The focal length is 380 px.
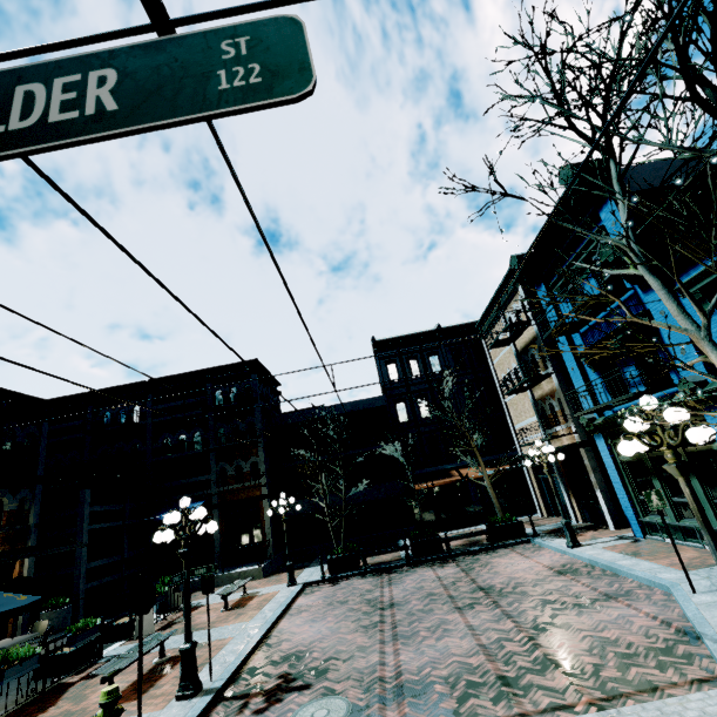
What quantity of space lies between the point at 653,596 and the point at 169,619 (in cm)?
1545

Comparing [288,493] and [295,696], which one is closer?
[295,696]

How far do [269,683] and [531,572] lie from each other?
27.0ft

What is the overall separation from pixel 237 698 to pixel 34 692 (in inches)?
226

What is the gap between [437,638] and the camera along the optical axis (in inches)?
324

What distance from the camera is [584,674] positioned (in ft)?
19.5

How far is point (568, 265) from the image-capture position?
13.8 metres

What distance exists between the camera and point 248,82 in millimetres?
1353

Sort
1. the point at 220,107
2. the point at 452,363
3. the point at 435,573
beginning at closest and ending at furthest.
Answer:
the point at 220,107, the point at 435,573, the point at 452,363

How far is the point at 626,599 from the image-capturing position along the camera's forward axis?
332 inches

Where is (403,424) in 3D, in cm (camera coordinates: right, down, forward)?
(314, 466, 2672)

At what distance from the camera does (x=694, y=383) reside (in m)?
9.17

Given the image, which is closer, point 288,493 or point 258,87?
point 258,87

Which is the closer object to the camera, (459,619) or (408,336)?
(459,619)

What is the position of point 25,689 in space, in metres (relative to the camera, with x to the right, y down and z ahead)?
(-8.45, 8.39, 9.54)

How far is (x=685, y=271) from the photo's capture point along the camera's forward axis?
9425 mm

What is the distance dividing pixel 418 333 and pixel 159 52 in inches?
1073

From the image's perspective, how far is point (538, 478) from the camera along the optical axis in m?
21.4

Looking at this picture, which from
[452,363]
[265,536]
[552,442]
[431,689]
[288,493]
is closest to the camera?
[431,689]

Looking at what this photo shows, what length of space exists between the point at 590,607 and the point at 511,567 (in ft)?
15.3

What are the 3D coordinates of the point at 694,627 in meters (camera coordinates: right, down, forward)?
(5.79, 4.64, 6.61)

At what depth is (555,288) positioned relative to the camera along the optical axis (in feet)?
49.0

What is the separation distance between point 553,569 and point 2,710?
47.0ft
